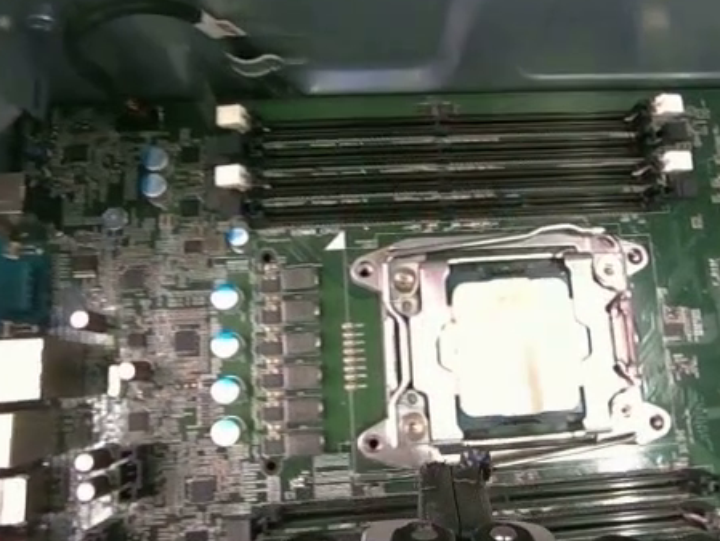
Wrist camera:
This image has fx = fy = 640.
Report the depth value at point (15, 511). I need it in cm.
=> Approximately 19.0 cm.
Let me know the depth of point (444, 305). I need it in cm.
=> Approximately 20.8 cm.
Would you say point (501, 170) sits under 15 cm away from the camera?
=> Nope.
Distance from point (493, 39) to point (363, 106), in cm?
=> Approximately 5.3 cm.
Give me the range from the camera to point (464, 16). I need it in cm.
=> Approximately 18.3 cm.
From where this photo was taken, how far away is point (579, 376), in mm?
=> Approximately 204 mm.
